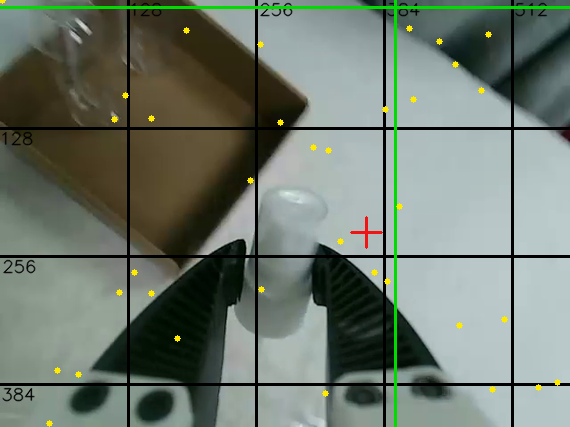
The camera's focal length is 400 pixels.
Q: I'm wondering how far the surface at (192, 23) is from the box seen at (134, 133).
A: 0.107 m
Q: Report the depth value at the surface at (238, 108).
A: 0.371 m
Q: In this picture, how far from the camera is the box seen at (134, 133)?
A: 0.337 m
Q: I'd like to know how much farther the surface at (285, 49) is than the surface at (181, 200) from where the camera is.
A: 0.086 m
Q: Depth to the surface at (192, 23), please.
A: 0.344 m
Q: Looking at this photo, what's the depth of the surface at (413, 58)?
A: 0.468 m
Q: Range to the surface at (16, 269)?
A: 0.275 m
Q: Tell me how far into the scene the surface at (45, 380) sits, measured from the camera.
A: 0.266 m
